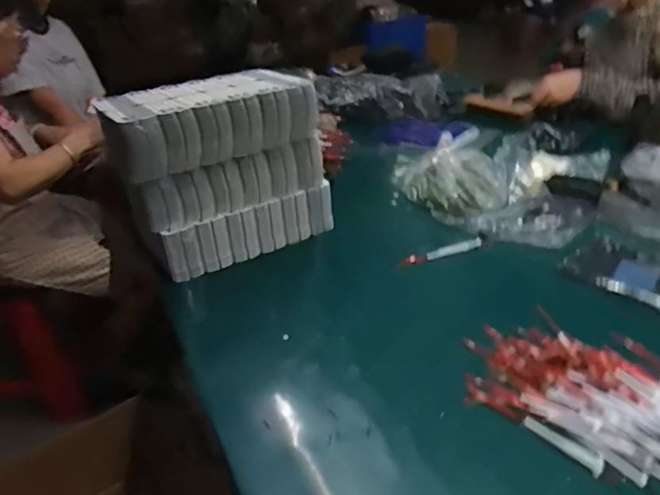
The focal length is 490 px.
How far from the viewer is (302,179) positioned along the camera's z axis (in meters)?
0.86

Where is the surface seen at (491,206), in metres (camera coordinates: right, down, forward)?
(0.282, -0.071, 0.870)

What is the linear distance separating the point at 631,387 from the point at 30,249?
3.789 feet

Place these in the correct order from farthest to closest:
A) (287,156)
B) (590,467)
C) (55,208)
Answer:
(55,208), (287,156), (590,467)

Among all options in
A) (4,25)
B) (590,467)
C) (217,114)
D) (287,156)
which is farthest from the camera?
(4,25)

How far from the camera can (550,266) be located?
2.365ft

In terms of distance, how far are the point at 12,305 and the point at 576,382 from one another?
4.273 ft

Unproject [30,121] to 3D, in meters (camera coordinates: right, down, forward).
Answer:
(-0.749, -0.315, 1.207)

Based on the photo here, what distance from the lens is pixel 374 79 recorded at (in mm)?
1374

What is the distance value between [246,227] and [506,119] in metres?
0.87

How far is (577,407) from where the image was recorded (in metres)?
0.49

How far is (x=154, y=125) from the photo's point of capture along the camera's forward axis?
2.150 ft

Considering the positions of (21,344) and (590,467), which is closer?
(590,467)

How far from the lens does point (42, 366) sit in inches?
53.24

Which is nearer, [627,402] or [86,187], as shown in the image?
[627,402]

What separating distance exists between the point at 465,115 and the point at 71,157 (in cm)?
102.2

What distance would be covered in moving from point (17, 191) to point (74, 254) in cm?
18.8

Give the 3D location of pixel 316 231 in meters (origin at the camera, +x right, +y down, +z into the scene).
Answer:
(-0.025, -0.028, 0.872)

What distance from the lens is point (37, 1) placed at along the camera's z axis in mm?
1661

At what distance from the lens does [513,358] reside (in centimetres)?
56.6

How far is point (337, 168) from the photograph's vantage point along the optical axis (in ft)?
3.75

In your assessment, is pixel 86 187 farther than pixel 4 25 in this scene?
Yes

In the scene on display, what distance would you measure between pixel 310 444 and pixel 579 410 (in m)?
0.27
